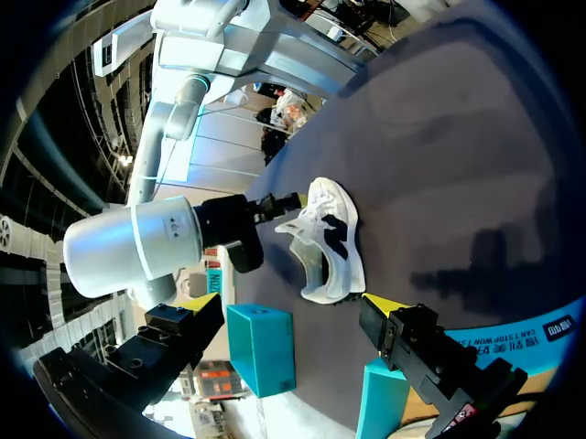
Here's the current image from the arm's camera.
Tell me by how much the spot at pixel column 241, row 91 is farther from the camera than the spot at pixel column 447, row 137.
237.8 cm.
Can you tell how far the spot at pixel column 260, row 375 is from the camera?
45.6 cm.
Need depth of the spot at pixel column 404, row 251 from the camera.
29.6 cm.
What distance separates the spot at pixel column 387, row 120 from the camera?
33.6 cm.
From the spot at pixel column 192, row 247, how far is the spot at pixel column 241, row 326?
76.9 cm.
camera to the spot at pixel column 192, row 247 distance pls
20.4 cm.
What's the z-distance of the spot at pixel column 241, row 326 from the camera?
80.9 cm.
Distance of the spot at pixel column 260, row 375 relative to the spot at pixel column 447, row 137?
74.8 cm.
